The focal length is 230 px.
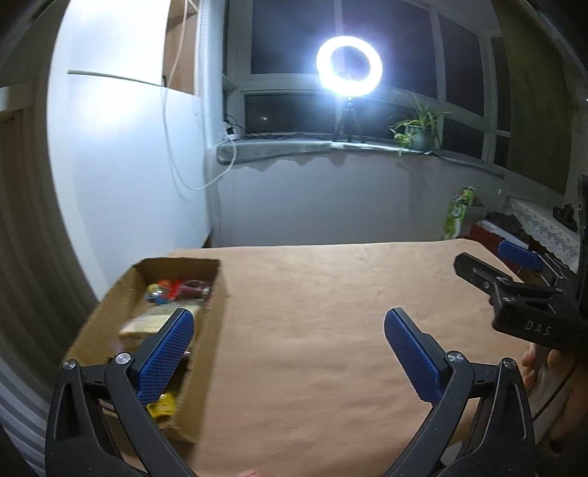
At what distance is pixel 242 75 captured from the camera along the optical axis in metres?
1.153

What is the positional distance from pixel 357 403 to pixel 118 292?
1.157 ft

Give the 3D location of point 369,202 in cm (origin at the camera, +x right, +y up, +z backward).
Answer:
(32.0, 17.4, -86.8)

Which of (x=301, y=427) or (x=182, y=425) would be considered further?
(x=301, y=427)

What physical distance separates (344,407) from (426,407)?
0.314 feet

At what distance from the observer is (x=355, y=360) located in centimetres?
23.9

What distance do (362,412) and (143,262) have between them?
1.248ft

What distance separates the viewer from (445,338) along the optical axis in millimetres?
248

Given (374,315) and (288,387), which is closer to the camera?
(288,387)

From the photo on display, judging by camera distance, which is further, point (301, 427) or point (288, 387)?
point (288, 387)

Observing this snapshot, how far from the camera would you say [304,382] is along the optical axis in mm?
218

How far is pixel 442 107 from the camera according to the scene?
4.183 feet

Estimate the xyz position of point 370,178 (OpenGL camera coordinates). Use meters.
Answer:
(0.317, 0.263, -0.825)

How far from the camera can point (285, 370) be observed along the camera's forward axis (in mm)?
232

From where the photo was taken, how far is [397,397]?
0.188m

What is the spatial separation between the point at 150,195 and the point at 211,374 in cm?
36.9

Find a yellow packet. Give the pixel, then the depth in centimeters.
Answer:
[164,407], 16.1 centimeters

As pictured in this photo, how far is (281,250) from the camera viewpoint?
464mm
